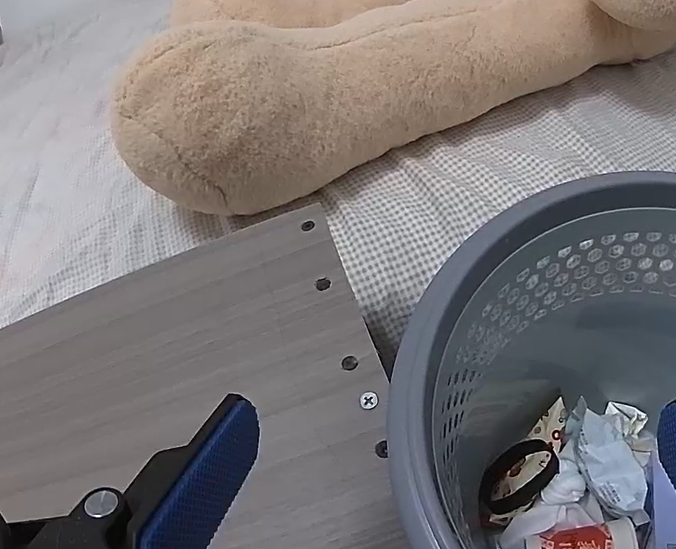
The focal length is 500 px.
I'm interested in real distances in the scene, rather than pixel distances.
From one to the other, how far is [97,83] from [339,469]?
864mm

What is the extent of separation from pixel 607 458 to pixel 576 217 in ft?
0.623

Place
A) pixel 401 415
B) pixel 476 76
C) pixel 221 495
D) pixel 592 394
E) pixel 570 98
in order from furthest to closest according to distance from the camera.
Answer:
pixel 570 98 → pixel 476 76 → pixel 592 394 → pixel 401 415 → pixel 221 495

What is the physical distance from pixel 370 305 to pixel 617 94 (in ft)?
1.291

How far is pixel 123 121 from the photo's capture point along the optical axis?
1.161 feet

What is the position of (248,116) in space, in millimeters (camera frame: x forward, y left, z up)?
(353, 70, 113)

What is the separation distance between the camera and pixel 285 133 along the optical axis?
378 mm

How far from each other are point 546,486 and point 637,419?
0.332 feet

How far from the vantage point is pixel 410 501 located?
0.521 ft

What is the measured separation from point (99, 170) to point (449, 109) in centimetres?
44.2

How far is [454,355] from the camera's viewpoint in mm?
220

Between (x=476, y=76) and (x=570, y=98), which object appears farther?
(x=570, y=98)

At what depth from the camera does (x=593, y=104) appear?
0.489 m

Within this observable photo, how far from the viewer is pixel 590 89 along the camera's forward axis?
19.95 inches

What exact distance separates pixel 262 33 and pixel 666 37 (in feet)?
1.583

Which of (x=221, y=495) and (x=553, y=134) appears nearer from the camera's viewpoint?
(x=221, y=495)

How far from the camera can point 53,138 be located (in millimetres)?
696

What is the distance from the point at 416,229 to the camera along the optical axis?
423 millimetres

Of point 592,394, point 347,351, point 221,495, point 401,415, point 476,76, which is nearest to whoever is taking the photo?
point 221,495

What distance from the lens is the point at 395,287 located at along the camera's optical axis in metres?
0.400

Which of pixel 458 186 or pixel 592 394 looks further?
pixel 458 186

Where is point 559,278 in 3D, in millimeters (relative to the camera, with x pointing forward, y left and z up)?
(266, -126, -3)

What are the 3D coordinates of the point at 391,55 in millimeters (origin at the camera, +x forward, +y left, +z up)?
(417, -41, 196)
